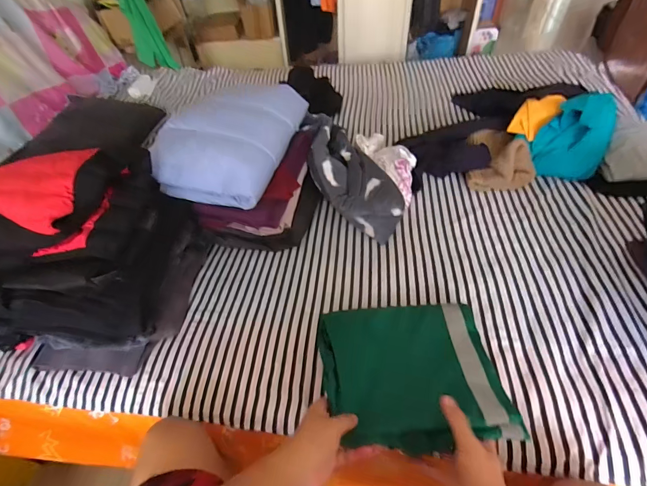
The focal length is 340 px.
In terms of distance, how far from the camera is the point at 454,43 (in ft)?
6.704

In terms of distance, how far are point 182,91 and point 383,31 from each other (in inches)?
44.99

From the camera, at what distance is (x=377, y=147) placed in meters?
1.023

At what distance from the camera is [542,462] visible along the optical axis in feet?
1.749

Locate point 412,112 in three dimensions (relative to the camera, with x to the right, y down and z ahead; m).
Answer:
(0.316, -0.471, 1.243)

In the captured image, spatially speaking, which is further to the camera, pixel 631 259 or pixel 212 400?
pixel 631 259

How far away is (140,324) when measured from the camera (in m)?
0.631

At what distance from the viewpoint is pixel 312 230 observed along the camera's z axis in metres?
0.883

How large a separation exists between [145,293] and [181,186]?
0.764 ft

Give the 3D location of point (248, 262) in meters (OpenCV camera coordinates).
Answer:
(-0.186, 0.047, 0.835)

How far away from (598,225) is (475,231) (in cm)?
26.5

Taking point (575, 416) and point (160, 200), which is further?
point (160, 200)

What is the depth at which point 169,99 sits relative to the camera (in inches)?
57.96

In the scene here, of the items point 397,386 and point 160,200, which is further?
point 160,200

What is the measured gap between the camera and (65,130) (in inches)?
45.10

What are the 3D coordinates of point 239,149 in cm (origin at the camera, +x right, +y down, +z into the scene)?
(-17.5, -19.4, 69.2)

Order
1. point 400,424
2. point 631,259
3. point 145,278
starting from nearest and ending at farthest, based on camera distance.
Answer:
point 400,424
point 145,278
point 631,259

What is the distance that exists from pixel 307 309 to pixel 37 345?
545 millimetres

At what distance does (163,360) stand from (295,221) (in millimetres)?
444

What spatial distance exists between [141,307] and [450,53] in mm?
2209

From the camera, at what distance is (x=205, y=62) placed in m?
2.083

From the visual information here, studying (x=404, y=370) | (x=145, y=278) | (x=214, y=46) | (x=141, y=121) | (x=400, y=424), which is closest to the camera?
(x=400, y=424)

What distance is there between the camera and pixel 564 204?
870 mm
